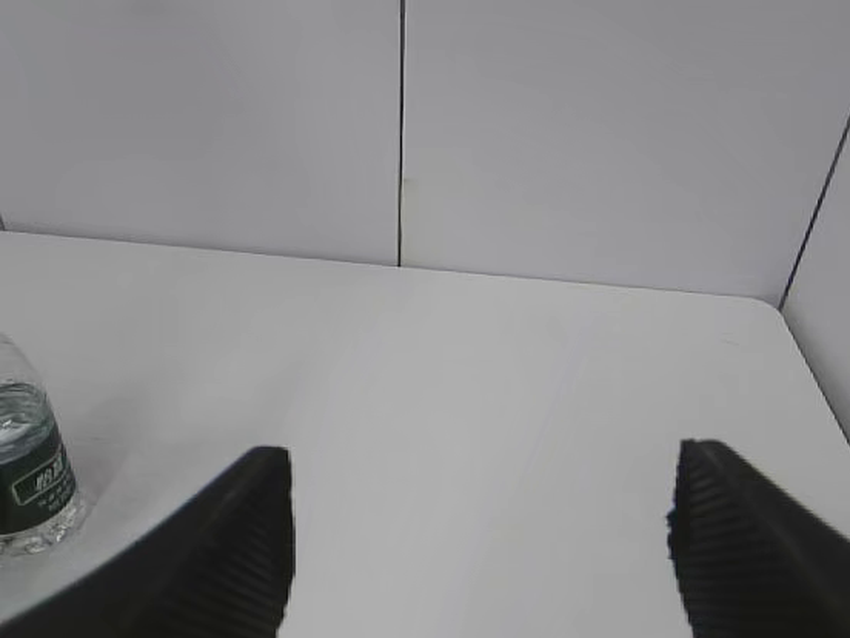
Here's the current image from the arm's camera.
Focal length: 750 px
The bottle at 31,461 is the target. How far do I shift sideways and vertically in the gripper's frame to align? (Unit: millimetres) Move 246 millimetres left and 159 millimetres down.
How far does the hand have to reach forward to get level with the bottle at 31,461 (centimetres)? 25.9 centimetres forward.
